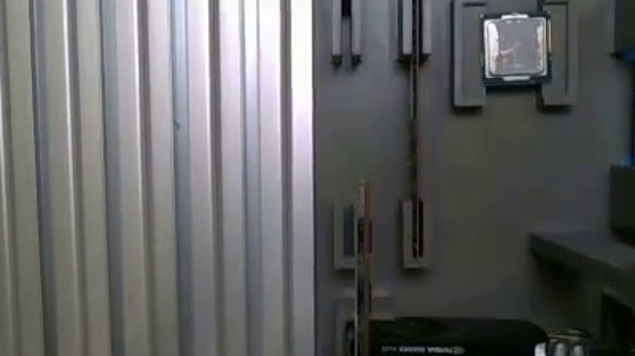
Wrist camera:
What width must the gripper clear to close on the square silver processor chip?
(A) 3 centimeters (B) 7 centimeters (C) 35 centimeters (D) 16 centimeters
(A)
